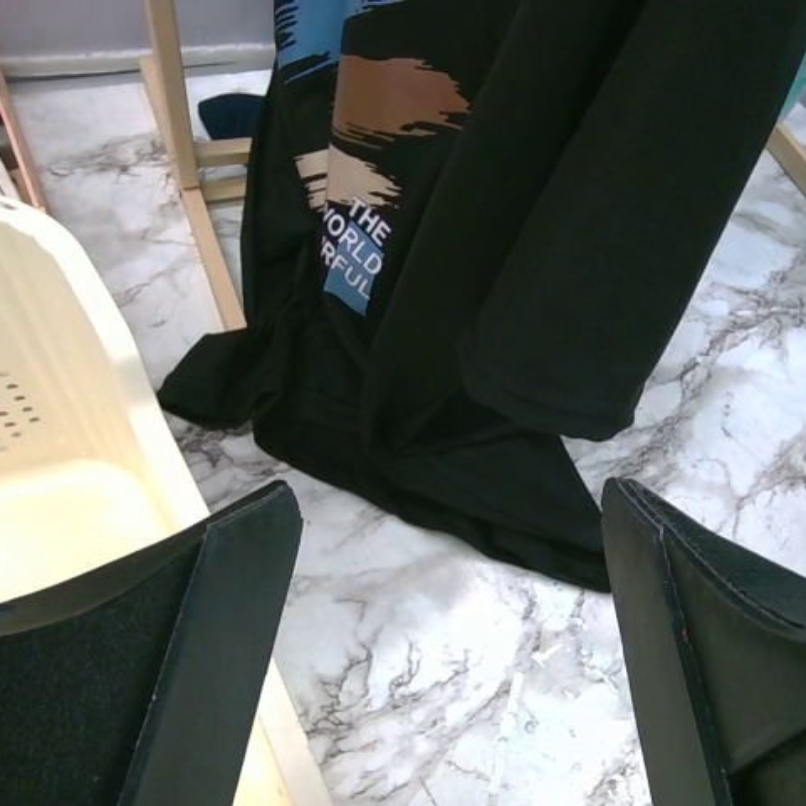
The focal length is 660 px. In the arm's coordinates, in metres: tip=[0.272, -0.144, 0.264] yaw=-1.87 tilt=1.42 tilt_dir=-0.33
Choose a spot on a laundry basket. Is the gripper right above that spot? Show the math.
Laundry basket: at (62, 471)
Spot straight below the gripper: (355, 678)
Offset right in the image ~ -0.169 m
Offset up in the image ~ 0.096 m
Image right, in the arm's axes = (cos(yaw), sin(yaw)) = (cos(-1.87), sin(-1.87)) = (-0.295, -0.956)
Image up, in the arm's axes = (-sin(yaw), cos(yaw)) = (0.956, -0.295)
Move = offset right * image right + offset up * image up = -0.169 * (-0.295, -0.956) + 0.096 * (0.956, -0.295) = (0.142, 0.133) m
New position = tip + move = (0.272, -0.144) + (0.142, 0.133) = (0.414, -0.011) m
Length of the move = sqrt(0.142**2 + 0.133**2) = 0.195 m
Lined up (within 0.02 m)? 0.195 >= 0.02, so no
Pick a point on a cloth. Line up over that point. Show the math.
Cloth: at (481, 185)
Spot straight below the gripper: (355, 678)
Offset right in the image ~ 0.017 m
Offset up in the image ~ 0.151 m
Image right, in the arm's axes = (cos(yaw), sin(yaw)) = (cos(-1.87), sin(-1.87)) = (-0.295, -0.956)
Image up, in the arm's axes = (-sin(yaw), cos(yaw)) = (0.956, -0.295)
Move = offset right * image right + offset up * image up = 0.017 * (-0.295, -0.956) + 0.151 * (0.956, -0.295) = (0.139, -0.061) m
New position = tip + move = (0.272, -0.144) + (0.139, -0.061) = (0.411, -0.205) m
Length of the move = sqrt(0.139**2 + (-0.061)**2) = 0.152 m
Lined up already (within 0.02 m)? 0.152 >= 0.02, so no
